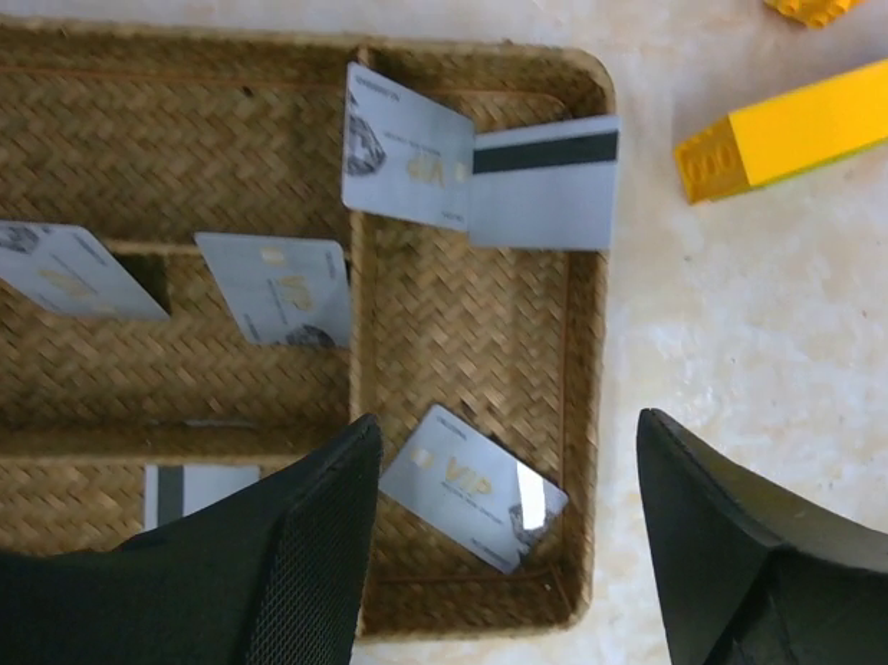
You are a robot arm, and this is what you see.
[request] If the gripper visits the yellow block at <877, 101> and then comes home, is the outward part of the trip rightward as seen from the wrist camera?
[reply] Yes.
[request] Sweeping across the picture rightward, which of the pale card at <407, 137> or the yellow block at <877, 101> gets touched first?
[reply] The pale card.
